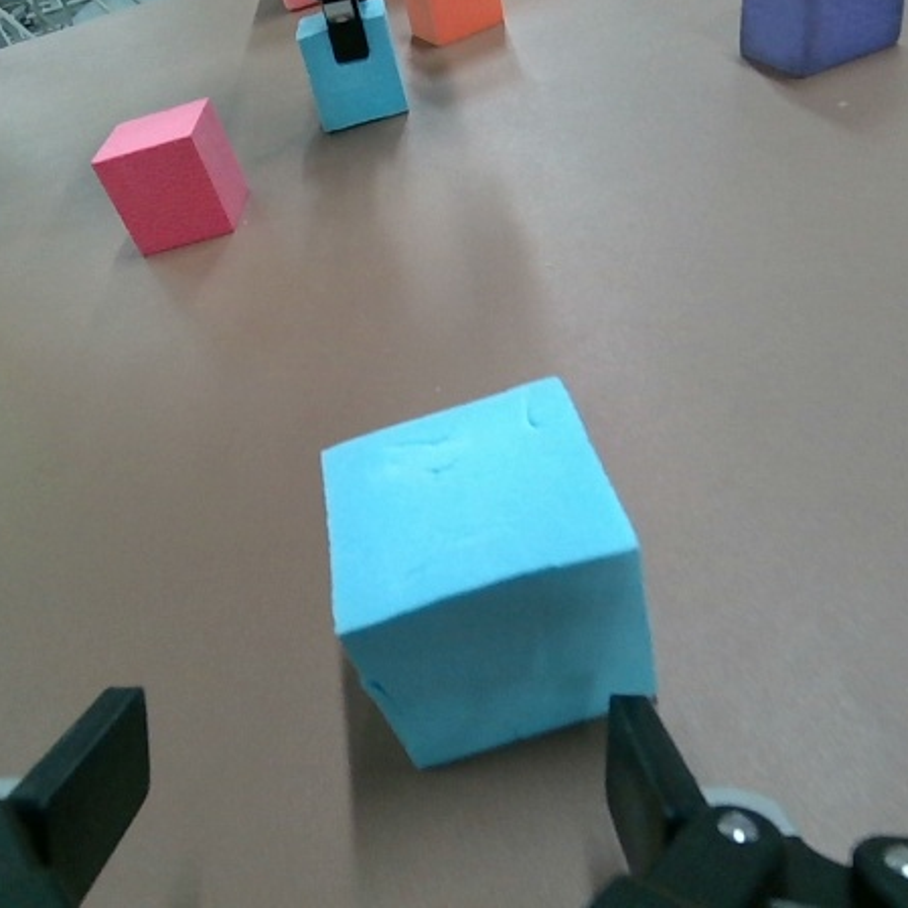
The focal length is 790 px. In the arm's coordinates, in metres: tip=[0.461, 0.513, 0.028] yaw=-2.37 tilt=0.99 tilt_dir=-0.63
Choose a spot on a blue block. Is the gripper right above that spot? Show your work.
Blue block: at (493, 604)
Where the gripper would land: (432, 788)
Error right in the picture: about 0.027 m
Error up in the picture: about 0.012 m
Picture right, in the arm's axes = (cos(yaw), sin(yaw)) = (cos(-2.37), sin(-2.37)) = (-0.717, -0.697)
Picture up, in the arm's axes = (-sin(yaw), cos(yaw)) = (0.697, -0.717)
Move = error right * picture right + error up * picture up = 0.027 * (-0.717, -0.697) + 0.012 * (0.697, -0.717) = (-0.011, -0.027) m
Goal = tip + move = (0.461, 0.513) + (-0.011, -0.027) = (0.450, 0.486) m
Distance to move = sqrt((-0.011)^2 + (-0.027)^2) = 0.029 m
Lined up (within 0.02 m)? 0.029 >= 0.02, so no
